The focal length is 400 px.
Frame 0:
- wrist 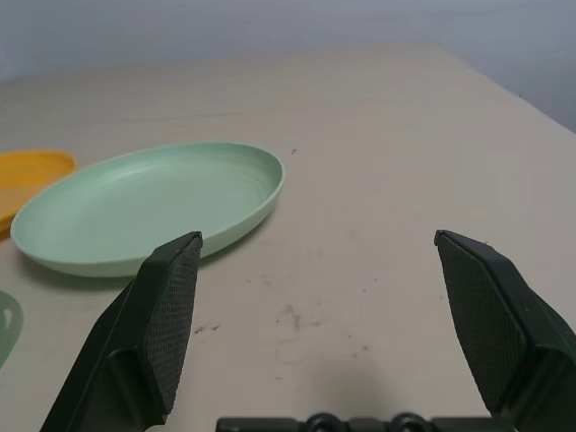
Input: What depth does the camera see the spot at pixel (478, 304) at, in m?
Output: 0.098 m.
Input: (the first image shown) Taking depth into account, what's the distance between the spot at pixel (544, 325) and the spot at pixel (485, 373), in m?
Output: 0.021 m.
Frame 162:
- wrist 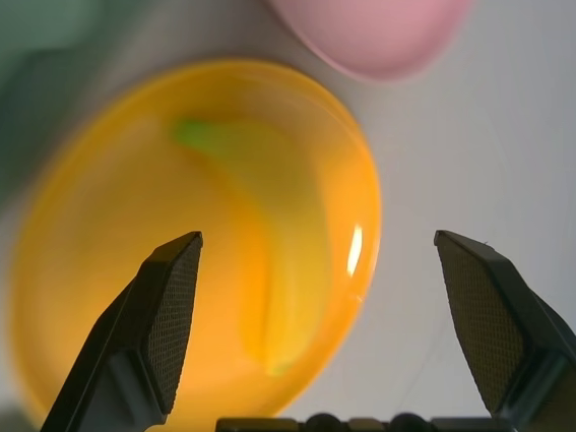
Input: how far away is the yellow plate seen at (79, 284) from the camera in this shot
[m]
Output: 0.159 m.
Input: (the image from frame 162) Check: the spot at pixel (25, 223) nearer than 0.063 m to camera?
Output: No.
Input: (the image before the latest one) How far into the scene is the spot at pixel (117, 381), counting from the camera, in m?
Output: 0.078 m.
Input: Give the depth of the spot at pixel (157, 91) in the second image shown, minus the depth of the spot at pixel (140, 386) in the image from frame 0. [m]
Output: 0.073 m.
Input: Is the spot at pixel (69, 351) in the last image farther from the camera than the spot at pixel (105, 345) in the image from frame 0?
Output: Yes.
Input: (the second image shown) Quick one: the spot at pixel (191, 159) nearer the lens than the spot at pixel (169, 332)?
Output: No.
